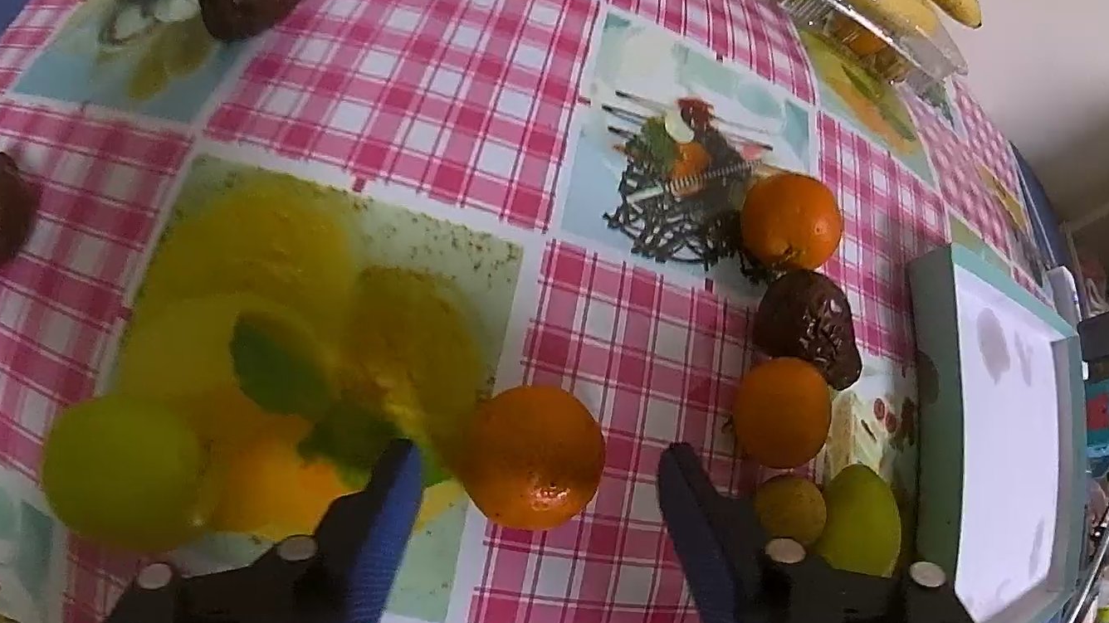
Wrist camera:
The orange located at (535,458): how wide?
4 cm
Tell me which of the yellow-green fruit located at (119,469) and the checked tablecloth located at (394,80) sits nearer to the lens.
The yellow-green fruit
